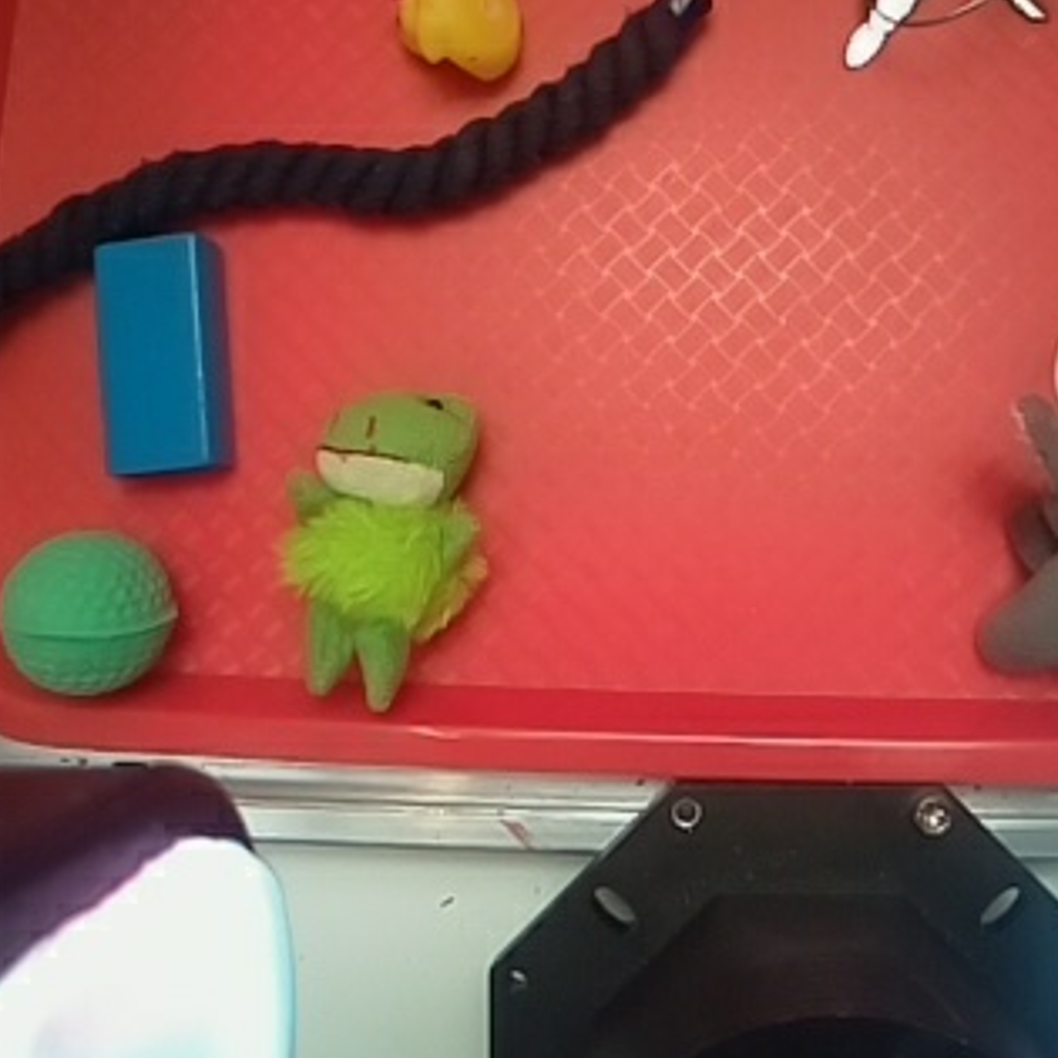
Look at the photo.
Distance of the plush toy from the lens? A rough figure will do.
10 in
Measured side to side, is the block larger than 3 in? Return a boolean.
false
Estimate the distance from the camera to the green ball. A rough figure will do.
10 in
